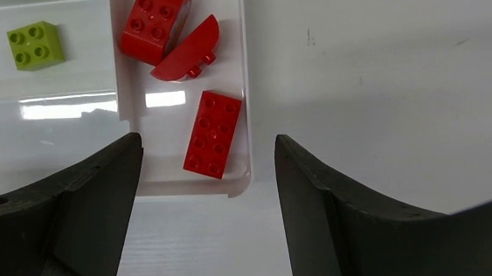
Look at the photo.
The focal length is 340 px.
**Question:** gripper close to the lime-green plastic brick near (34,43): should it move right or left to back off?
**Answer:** Right

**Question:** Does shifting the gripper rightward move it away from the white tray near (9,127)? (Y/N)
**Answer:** Y

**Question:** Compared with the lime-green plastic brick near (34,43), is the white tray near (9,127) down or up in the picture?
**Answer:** Down

